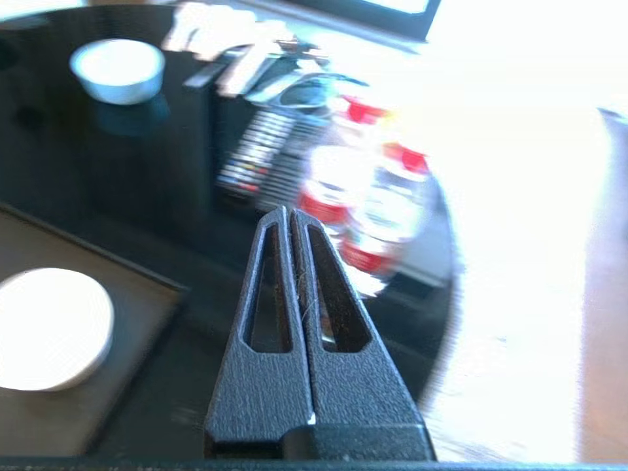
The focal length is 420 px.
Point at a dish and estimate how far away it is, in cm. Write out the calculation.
Position in the image: (38, 327)
Endpoints: (36, 390), (40, 268)
Apparent size = √((40 - 36)² + (390 - 268)²) = 122 px
True size ≈ 12.4 cm
Distance from the camera = focal length × true size / apparent size = 420 × 12.4 / 122 = 42.7 cm
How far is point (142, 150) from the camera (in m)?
0.620
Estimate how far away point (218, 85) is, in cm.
71.9
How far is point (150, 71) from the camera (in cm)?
67.4
